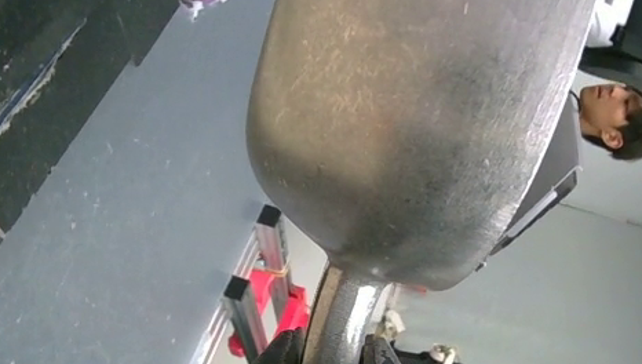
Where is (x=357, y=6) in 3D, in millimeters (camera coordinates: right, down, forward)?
(6, -28, 100)

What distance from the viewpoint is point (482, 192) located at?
9.8cm

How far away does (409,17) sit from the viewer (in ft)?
0.315

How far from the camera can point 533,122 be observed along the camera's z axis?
9.7 cm

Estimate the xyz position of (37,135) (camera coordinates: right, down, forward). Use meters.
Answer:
(-0.154, -0.024, 0.339)

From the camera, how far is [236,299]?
75.2 centimetres

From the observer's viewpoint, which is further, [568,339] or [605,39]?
[568,339]

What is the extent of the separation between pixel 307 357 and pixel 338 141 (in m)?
0.042

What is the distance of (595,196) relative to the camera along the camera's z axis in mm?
3437

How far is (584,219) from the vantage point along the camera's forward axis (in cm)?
350.7

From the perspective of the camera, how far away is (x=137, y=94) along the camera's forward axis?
0.429m

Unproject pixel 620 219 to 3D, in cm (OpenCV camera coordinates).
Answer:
(184.8, 23.0, 350.1)

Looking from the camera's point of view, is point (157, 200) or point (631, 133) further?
point (631, 133)

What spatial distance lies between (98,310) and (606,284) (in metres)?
3.374

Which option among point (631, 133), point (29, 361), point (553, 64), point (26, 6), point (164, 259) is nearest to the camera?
point (553, 64)

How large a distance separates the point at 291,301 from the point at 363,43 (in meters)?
0.953

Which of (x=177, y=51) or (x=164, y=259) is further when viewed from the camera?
(x=164, y=259)

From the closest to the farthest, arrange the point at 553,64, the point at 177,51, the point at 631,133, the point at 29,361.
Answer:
the point at 553,64, the point at 29,361, the point at 177,51, the point at 631,133

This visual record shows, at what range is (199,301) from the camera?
660 millimetres

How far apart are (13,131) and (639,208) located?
3.694m

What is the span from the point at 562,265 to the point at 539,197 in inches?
114.83

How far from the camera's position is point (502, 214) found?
0.335ft

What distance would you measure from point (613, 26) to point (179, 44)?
328 millimetres
